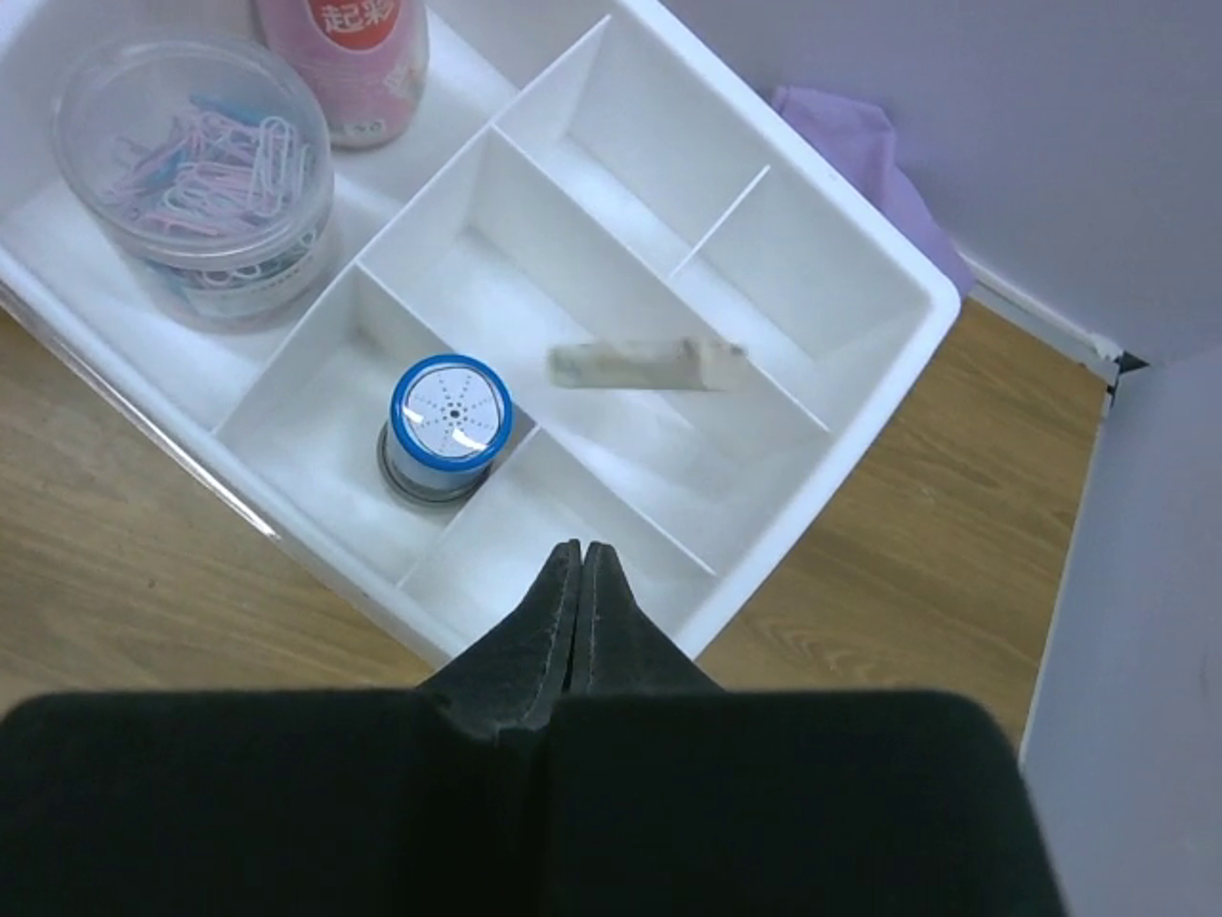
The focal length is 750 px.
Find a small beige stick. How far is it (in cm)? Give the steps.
Location: (648, 365)
Edge pixels: (651, 342), (651, 390)
Size in the image = 390 - 342 = 48 px
Actual size ≈ 1.4 cm
Depth = focal length × actual size / size in the image = 750 × 1.4 / 48 = 21.9 cm
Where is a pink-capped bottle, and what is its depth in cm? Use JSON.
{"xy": [365, 29], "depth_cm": 19.2}
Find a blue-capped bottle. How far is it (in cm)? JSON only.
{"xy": [453, 419], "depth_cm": 17.0}
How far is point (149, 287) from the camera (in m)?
0.198
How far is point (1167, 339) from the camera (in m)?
0.578
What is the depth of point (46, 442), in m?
0.377
